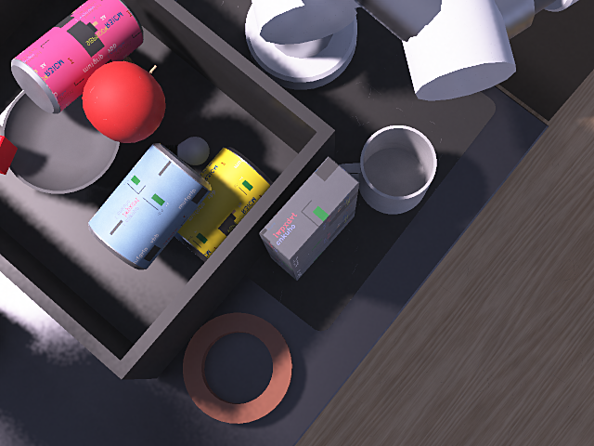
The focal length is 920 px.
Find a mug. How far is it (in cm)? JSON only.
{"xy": [394, 169], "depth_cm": 102.3}
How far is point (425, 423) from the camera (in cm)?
189.7
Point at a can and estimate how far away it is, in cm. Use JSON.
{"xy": [76, 52], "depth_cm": 88.4}
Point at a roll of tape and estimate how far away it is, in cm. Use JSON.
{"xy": [198, 373], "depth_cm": 97.6}
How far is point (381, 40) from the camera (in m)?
1.05
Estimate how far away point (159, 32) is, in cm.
101.5
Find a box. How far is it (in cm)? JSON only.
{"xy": [311, 218], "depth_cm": 83.5}
